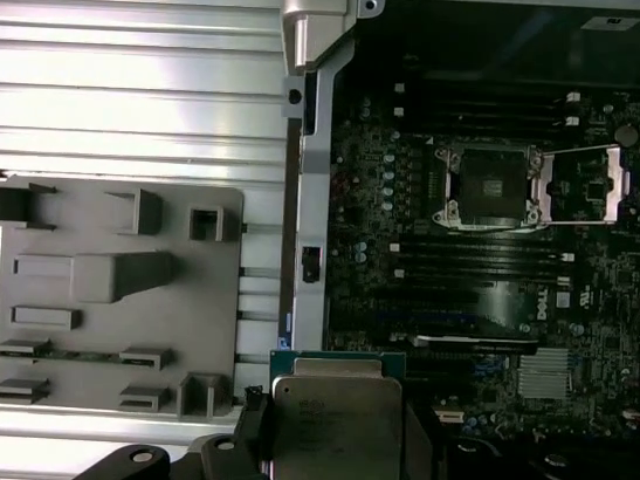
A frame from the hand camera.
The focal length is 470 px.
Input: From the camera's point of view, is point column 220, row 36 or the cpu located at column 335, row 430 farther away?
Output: point column 220, row 36
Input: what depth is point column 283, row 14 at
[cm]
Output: approximately 26.2 centimeters
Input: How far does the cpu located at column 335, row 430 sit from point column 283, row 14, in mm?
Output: approximately 221 millimeters
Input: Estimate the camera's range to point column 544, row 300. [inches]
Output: approximately 16.1 inches
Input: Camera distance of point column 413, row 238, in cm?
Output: approximately 40.3 centimeters
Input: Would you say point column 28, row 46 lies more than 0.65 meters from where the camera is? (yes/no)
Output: no
